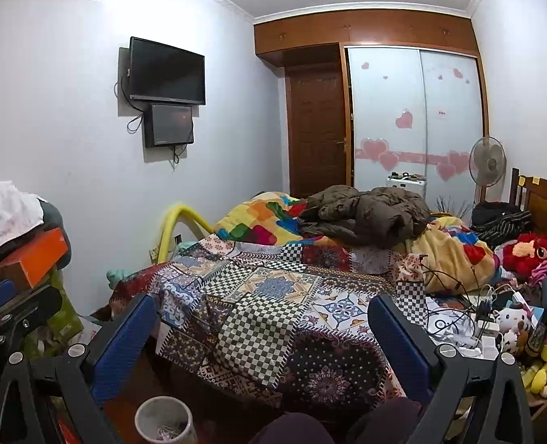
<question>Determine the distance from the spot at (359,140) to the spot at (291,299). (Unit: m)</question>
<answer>2.15 metres</answer>
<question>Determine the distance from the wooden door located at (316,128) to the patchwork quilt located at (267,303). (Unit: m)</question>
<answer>2.90 metres</answer>
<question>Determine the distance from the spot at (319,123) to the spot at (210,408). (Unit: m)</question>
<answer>3.20 metres</answer>
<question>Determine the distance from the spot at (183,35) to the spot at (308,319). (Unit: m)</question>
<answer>2.11 metres</answer>
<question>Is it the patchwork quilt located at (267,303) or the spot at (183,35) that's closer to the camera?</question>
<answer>the patchwork quilt located at (267,303)</answer>
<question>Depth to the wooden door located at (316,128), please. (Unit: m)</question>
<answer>3.14 metres</answer>
